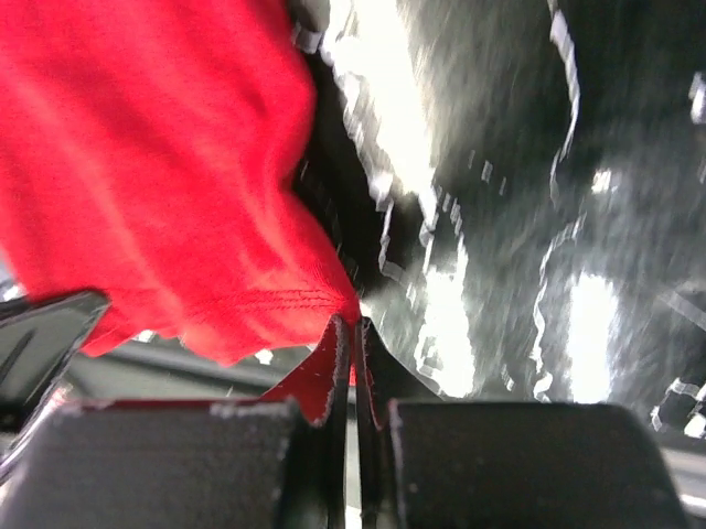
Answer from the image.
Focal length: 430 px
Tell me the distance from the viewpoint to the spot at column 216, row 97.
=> 12.9 centimetres
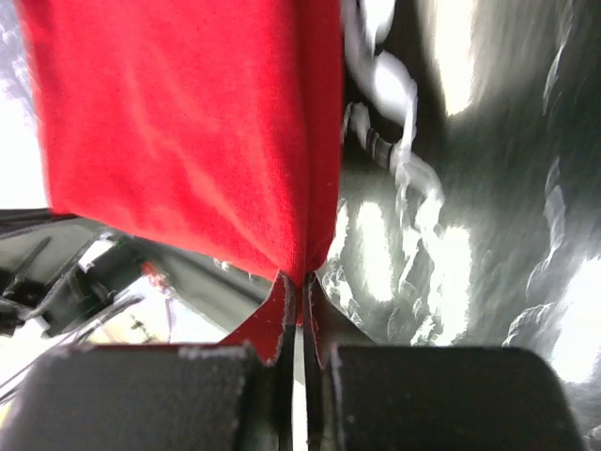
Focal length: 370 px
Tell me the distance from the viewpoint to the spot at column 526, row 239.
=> 13.0 centimetres
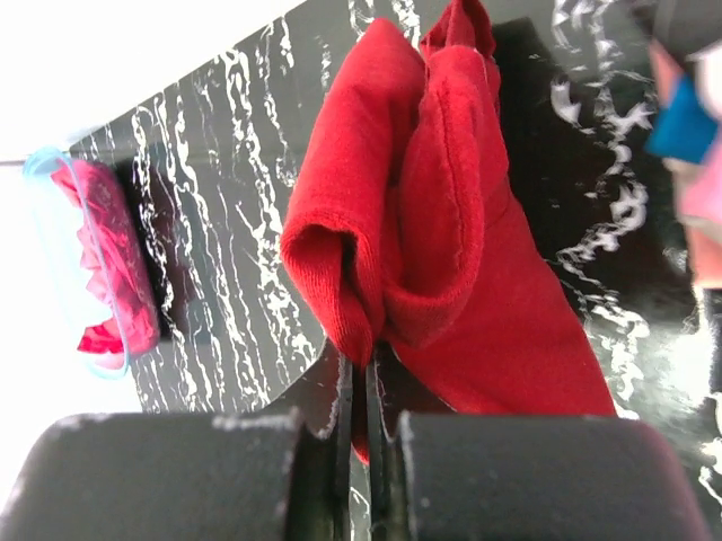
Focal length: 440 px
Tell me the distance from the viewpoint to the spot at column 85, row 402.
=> 81.8 centimetres
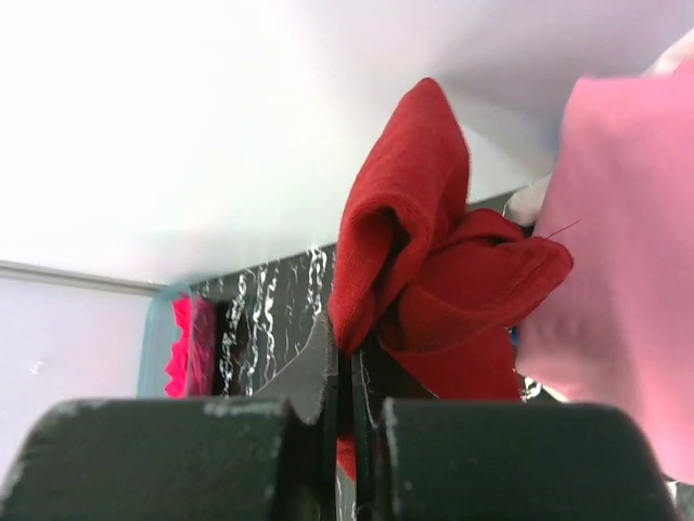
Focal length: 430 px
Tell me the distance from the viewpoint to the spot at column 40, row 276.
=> 87.0 centimetres
